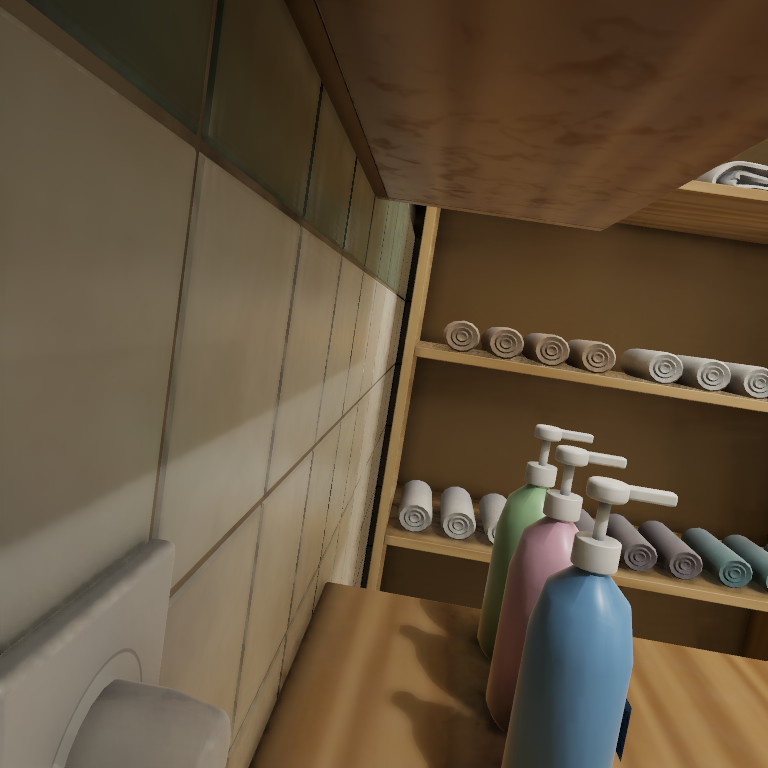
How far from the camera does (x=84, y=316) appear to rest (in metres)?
0.145

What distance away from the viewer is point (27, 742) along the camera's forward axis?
0.131 m

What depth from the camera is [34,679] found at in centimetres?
13.0

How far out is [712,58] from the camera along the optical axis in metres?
0.244

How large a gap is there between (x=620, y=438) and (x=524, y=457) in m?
0.224

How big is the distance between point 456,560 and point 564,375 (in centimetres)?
63.3

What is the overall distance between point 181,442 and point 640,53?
0.718 feet

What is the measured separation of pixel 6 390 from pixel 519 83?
0.257 metres

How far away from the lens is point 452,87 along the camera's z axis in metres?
0.315

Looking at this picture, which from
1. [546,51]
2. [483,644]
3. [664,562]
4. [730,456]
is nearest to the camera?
[546,51]

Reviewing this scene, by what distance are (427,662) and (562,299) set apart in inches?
42.46

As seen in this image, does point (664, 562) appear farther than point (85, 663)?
Yes

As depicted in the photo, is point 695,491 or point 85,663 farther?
point 695,491

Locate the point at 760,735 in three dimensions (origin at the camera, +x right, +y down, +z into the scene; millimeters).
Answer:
(327, 305, 577)

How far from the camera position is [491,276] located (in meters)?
1.527

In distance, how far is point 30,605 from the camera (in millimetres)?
143

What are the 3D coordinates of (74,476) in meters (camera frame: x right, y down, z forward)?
(-0.071, 0.021, 0.152)

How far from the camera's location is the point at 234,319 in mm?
254

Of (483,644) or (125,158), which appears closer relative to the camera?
(125,158)

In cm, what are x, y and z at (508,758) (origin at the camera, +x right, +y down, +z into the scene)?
(8.1, 24.3, 43.1)

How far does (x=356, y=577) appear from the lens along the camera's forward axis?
1.391 metres

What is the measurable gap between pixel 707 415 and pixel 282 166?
4.823ft

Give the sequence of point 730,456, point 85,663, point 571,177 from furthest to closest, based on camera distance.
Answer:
point 730,456 → point 571,177 → point 85,663
